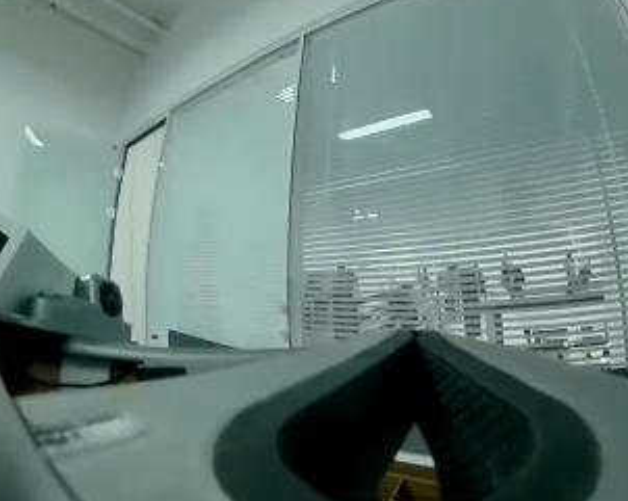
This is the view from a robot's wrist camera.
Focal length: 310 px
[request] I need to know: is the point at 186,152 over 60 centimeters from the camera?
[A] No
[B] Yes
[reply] B
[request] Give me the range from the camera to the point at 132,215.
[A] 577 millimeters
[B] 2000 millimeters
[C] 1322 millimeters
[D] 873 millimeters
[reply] B
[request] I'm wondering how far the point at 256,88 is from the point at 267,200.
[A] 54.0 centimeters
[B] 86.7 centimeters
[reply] A
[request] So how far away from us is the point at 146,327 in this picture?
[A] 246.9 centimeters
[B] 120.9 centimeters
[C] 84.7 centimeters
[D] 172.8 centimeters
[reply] D
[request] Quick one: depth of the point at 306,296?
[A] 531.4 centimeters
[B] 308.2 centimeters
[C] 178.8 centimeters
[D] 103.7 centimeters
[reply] D
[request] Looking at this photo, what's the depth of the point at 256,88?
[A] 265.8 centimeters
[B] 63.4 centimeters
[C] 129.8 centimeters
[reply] C
